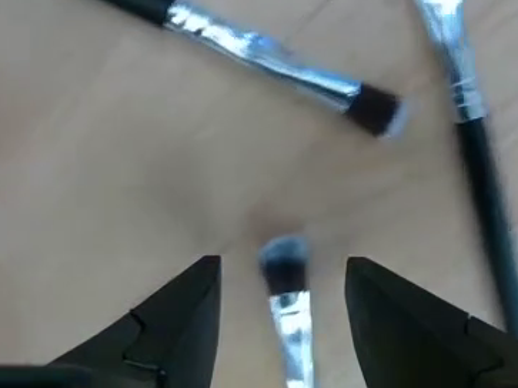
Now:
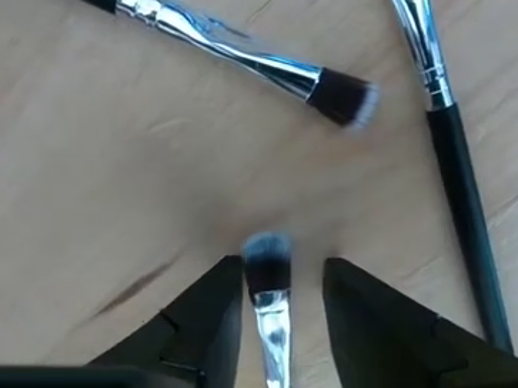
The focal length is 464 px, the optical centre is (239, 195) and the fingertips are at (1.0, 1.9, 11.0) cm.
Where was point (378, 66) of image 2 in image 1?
[411, 79]
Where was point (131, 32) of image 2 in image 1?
[176, 45]
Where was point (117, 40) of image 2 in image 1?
[163, 53]
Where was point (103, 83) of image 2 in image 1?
[147, 93]
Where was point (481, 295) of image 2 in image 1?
[505, 298]
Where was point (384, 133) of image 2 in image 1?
[414, 141]
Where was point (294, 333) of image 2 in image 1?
[316, 333]
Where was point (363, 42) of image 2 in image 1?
[396, 56]
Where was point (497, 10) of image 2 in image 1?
out of view
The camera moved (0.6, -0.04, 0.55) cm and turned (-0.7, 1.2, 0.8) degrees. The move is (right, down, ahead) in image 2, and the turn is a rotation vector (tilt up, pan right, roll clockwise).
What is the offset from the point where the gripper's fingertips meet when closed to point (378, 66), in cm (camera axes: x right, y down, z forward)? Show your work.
Same point in image 1: (411, 79)
Lens distortion: small
Without the rotation = (411, 79) rotated by (0.7, -1.2, -0.8) degrees = (399, 72)
Shift in x = 399 - 378 = 21 px
Pixels from centre = 399 - 239 = 160 px
Depth = (focal length * move right - pixels from centre * move ahead) / shift = (464 * 0.6 - 160 * 0.55) / 21 = (278.4 - 88) / 21 = 190.4 / 21 = 9.1 cm
Right of the camera = (x - centre x) * depth / focal length = (378 - 239) * 9.1 / 464 = 2.7 cm
Down from the camera = (y - centre y) * depth / focal length = (66 - 195) * 9.1 / 464 = -2.5 cm
From the fingertips = (right, down, depth) - fingertips = (2.7, -2.5, 9.1) - (1.0, 1.9, 11.0) = (1.7, -4.4, -1.9) cm
Between the fingers? no
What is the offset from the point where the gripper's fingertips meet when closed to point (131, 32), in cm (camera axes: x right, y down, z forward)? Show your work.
Same point in image 1: (176, 45)
Lens distortion: small
Without the rotation = (176, 45) rotated by (0.7, -1.2, -0.8) degrees = (164, 39)
Shift in x = 164 - 131 = 33 px
Pixels from centre = 164 - 239 = -75 px
Depth = (focal length * move right - pixels from centre * move ahead) / shift = (464 * 0.6 - (-75) * 0.55) / 33 = (278.4 - (-41.25)) / 33 = 319.65 / 33 = 9.7 cm
Right of the camera = (x - centre x) * depth / focal length = (131 - 239) * 9.7 / 464 = -2.3 cm
Down from the camera = (y - centre y) * depth / focal length = (32 - 195) * 9.7 / 464 = -3.4 cm
From the fingertips = (right, down, depth) - fingertips = (-2.3, -3.4, 9.7) - (1.0, 1.9, 11.0) = (-3.3, -5.3, -1.3) cm
Between the fingers? no
